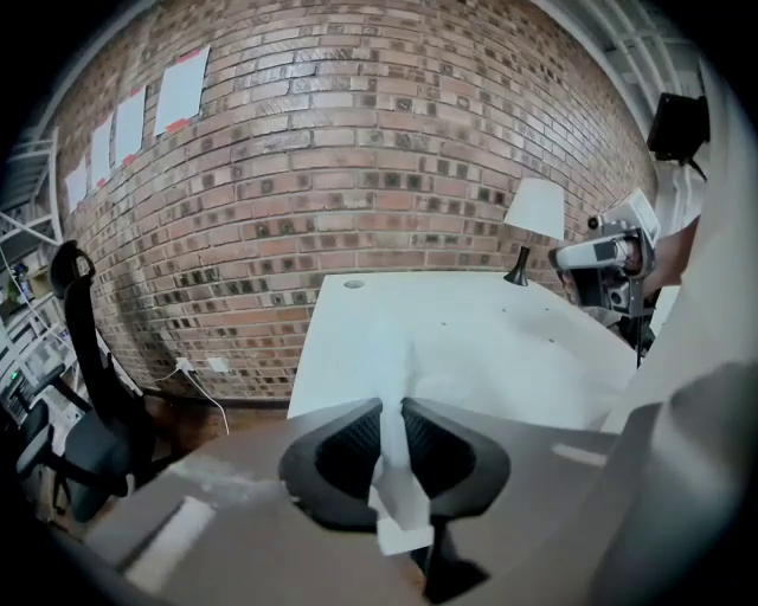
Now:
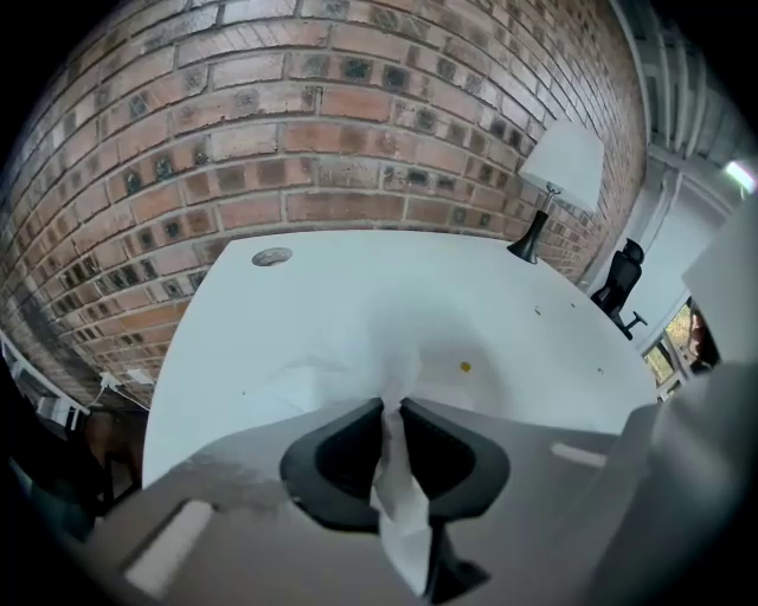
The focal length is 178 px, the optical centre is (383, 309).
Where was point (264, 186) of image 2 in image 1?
[347, 247]
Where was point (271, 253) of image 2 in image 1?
[352, 283]
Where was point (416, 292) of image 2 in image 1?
[426, 300]
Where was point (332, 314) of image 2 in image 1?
[387, 306]
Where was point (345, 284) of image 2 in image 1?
[392, 296]
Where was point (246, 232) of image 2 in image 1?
[335, 271]
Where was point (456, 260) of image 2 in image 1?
[456, 287]
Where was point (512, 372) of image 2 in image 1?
[470, 329]
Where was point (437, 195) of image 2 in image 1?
[446, 248]
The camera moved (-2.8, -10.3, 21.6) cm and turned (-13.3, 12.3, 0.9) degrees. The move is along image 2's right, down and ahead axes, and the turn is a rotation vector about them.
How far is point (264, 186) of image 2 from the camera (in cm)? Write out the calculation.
Match in image 1: (347, 247)
Lens distortion: too large to triangulate
Depth ≈ 23.3 cm
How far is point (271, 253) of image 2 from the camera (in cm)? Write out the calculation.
Match in image 1: (352, 283)
Lens distortion: too large to triangulate
Depth ≈ 23.7 cm
